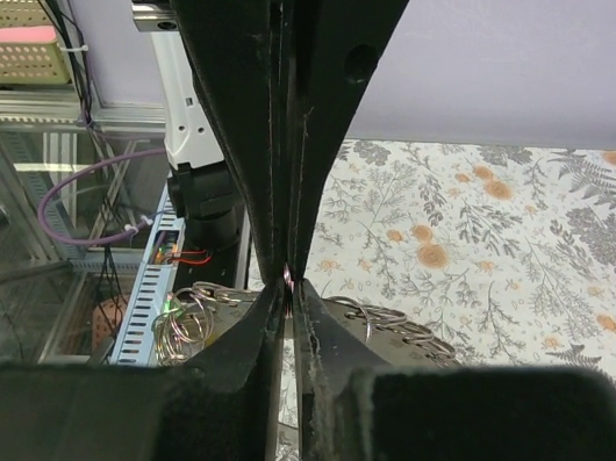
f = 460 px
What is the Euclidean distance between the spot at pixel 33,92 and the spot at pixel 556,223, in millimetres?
Just about 888 millimetres.

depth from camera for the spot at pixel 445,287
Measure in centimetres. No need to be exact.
The spot at pixel 445,287 sits about 55 centimetres away.

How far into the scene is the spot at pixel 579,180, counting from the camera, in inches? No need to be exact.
Somewhere near 28 inches.

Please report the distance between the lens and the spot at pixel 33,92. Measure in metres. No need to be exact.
That's 0.80 metres.

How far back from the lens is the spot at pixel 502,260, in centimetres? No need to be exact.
Maybe 59 centimetres.

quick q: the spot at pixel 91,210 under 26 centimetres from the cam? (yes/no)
No

